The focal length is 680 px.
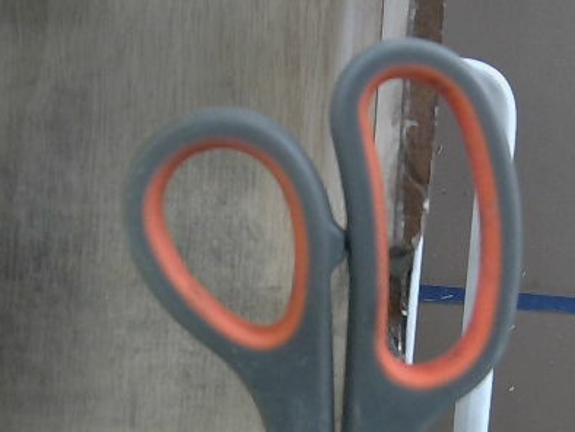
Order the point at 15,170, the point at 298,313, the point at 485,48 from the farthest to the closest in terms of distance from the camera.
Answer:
the point at 485,48, the point at 15,170, the point at 298,313

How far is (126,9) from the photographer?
243mm

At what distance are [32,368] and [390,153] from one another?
0.15 metres

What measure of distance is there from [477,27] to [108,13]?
217 millimetres

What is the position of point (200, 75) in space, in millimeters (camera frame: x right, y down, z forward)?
(-31, -50, 246)

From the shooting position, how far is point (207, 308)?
13.8cm

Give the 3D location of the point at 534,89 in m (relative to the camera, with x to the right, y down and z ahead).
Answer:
(0.137, -0.070, 0.380)

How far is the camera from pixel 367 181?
0.444 feet

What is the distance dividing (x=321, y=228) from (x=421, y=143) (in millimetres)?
62

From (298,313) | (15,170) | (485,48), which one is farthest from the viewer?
(485,48)

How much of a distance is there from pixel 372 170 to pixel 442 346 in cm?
26.7

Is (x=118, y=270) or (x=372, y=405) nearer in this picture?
(x=372, y=405)

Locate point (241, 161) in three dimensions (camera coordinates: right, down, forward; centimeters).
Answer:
(-1.7, -2.0, 24.6)

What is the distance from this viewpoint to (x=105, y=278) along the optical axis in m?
0.24

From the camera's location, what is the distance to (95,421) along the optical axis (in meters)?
0.24

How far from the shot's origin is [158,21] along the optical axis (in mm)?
244

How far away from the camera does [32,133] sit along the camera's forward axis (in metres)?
0.24

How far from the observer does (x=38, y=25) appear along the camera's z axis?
0.24 meters

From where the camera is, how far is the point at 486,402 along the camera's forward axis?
0.743 ft

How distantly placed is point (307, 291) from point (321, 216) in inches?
0.60

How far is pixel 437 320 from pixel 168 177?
27.2cm

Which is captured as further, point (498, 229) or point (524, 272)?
point (524, 272)
